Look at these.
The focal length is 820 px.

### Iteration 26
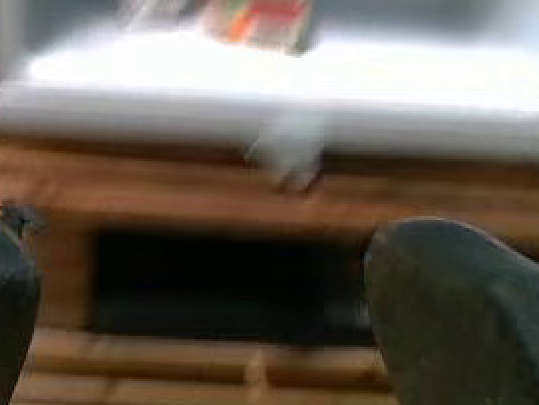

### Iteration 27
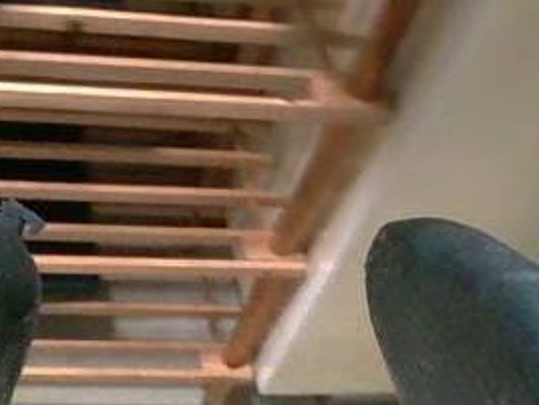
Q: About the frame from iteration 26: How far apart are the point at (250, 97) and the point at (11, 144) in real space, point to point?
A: About 0.149 meters apart.
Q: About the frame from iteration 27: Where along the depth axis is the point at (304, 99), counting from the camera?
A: About 0.555 meters from the camera.
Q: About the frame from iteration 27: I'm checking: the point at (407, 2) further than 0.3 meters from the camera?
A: Yes.
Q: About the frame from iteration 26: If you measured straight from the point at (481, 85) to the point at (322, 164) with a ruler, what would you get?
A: ~0.123 meters
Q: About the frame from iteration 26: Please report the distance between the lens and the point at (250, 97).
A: It's roughly 0.499 meters from the lens.
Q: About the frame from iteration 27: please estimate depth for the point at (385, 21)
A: 0.530 meters from the camera.
